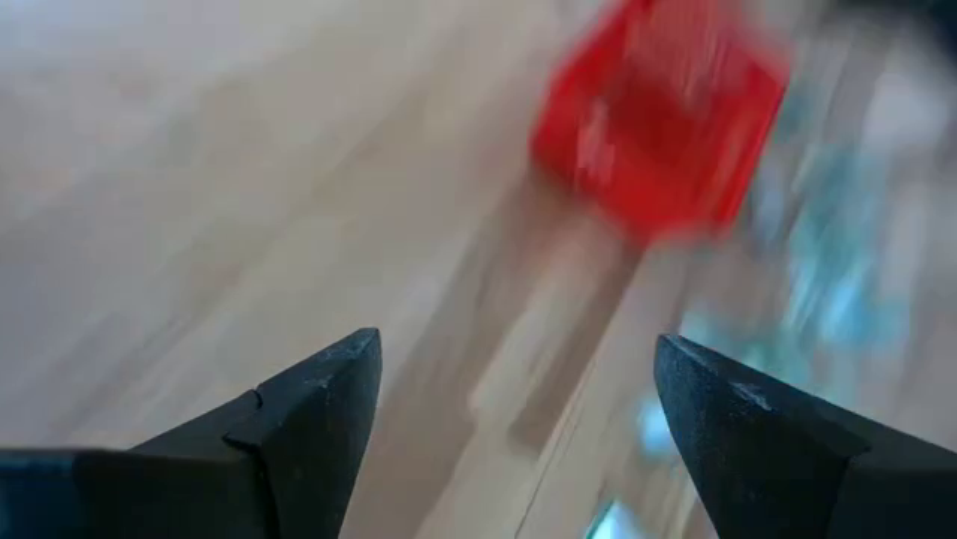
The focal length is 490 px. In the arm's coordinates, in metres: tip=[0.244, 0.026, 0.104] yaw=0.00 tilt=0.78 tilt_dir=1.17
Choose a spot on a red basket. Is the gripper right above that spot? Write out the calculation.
Red basket: pixel (669, 87)
Where the gripper would land: (414, 404)
Error right in the picture ≈ 0.160 m
Error up in the picture ≈ 0.208 m
Picture right, in the arm's axes = (cos(yaw), sin(yaw)) = (cos(0.00), sin(0.00)) = (1.000, 0.000)
Picture up, in the arm's axes = (-sin(yaw), cos(yaw)) = (0.000, 1.000)
Move = error right * picture right + error up * picture up = 0.160 * (1.000, 0.000) + 0.208 * (0.000, 1.000) = (0.160, 0.208) m
New position = tip + move = (0.244, 0.026) + (0.160, 0.208) = (0.404, 0.234) m
Length of the move = sqrt(0.160^2 + 0.208^2) = 0.262 m
Lined up (within 0.02 m)? 0.262 >= 0.02, so no
